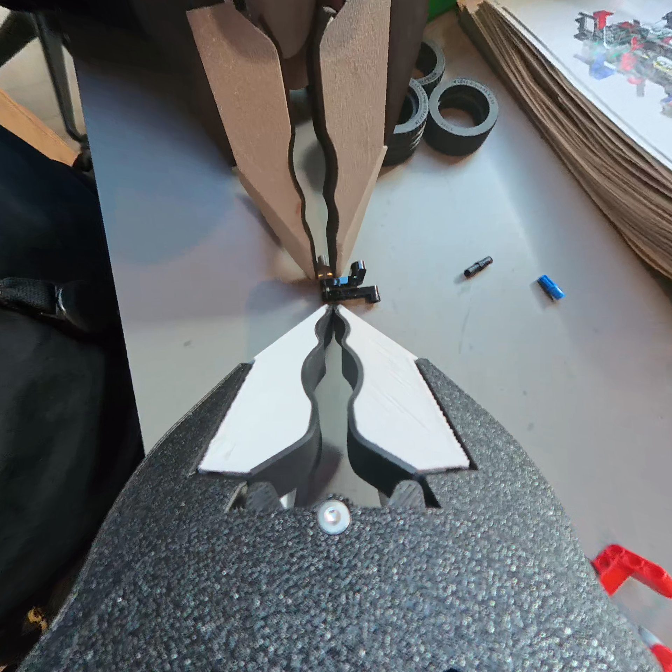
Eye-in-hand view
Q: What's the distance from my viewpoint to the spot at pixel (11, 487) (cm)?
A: Roughly 12.2 cm from the viewpoint.
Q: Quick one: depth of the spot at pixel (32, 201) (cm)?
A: I'd estimate 14.7 cm.
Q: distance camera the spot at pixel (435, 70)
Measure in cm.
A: Around 17.0 cm.
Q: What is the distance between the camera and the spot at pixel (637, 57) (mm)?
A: Looks like 161 mm.
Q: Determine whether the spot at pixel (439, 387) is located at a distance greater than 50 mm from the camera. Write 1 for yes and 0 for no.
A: 1
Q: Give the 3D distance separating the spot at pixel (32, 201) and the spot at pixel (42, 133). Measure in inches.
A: Best guess: 31.9 in.
